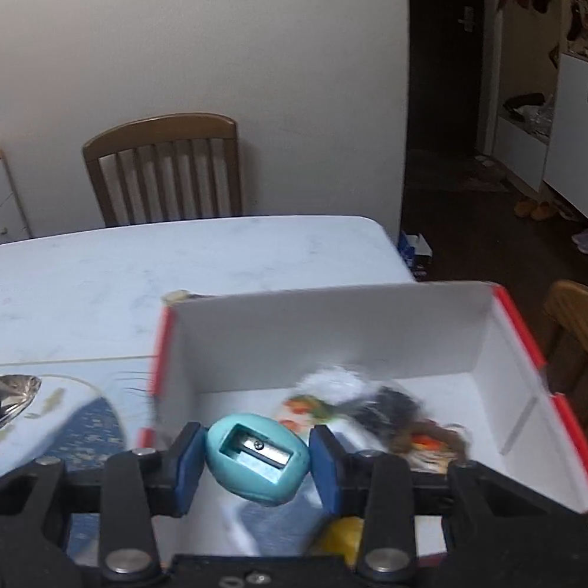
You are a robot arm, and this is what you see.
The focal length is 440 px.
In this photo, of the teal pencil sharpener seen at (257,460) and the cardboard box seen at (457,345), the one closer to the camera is the teal pencil sharpener.
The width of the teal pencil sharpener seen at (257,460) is 3.2 centimetres.
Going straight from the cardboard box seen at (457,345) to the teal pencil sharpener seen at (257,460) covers 30.9 centimetres.
